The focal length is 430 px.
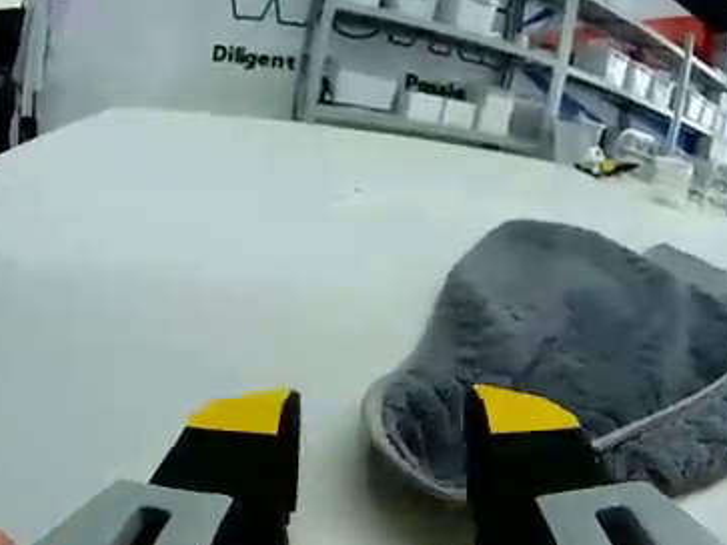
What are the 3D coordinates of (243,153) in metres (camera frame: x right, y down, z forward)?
(-0.180, -0.172, 0.595)

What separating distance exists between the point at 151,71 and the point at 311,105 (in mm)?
1071

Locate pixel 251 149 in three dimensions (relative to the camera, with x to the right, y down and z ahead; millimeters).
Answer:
(-177, -188, 628)

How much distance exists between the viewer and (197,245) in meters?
0.294

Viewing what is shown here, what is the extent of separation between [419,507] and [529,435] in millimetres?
71

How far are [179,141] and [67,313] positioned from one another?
48.9 centimetres

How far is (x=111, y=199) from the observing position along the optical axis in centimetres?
33.9

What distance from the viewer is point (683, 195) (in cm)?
90.7

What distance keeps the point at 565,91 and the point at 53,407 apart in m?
3.635

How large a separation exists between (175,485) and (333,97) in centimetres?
240.8

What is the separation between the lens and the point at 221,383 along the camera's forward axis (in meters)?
0.177

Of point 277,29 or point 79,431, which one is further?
point 277,29

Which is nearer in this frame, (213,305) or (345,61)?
(213,305)

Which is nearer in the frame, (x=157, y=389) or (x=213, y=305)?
(x=157, y=389)

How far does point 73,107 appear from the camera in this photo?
1.971 metres

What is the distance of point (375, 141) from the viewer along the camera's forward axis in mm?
904

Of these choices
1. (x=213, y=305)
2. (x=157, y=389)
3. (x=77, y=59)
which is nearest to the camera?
(x=157, y=389)

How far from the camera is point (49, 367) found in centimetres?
15.0

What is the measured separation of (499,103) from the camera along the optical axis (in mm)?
2463

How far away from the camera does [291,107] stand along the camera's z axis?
250.0cm

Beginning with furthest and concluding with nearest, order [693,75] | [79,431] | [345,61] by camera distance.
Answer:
[693,75], [345,61], [79,431]

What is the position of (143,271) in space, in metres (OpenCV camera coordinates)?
(-0.139, 0.004, 0.244)

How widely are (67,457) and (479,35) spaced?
2434 millimetres
